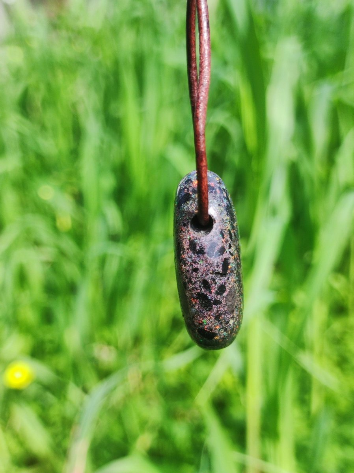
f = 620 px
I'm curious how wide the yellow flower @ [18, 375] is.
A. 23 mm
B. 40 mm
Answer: A
